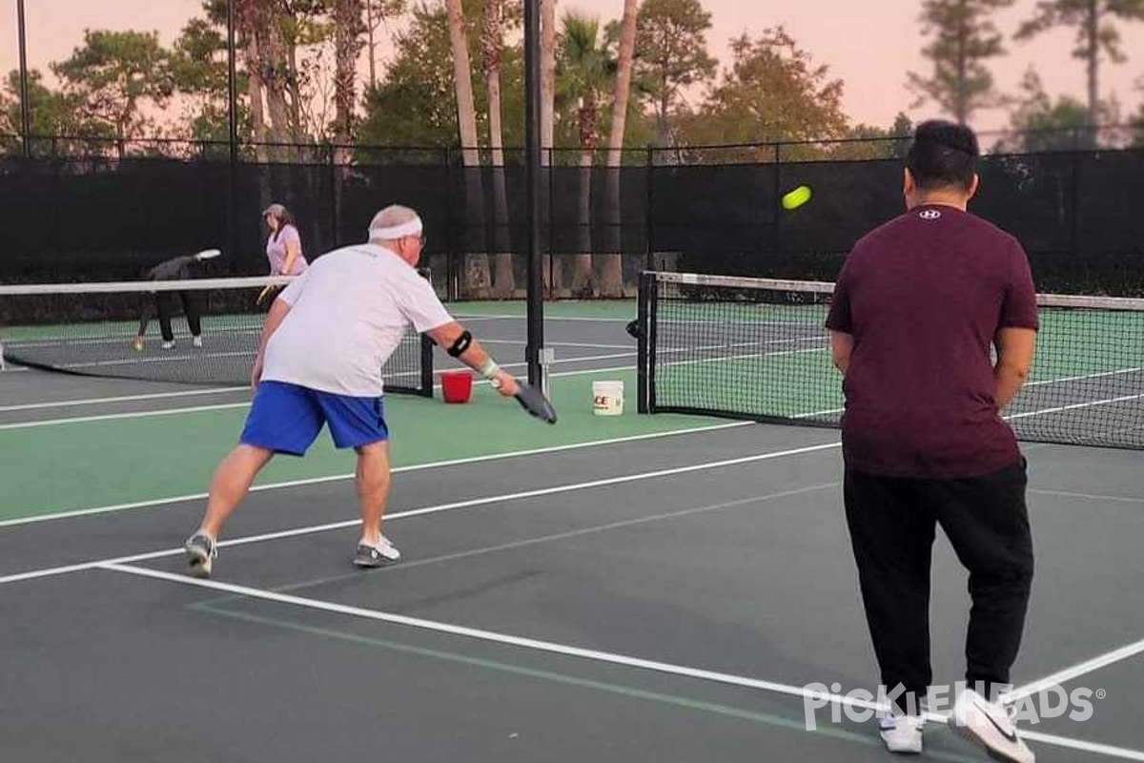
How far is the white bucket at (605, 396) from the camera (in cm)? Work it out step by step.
Opposite edges: (607, 380), (607, 416)
True span ≈ 26.9 cm
Span in pixels = 416 - 380 = 36 px
Focal length ≈ 1710 px
Depth = focal length × true span / span in pixels = 1710 × 26.9 / 36 = 1277.8 cm
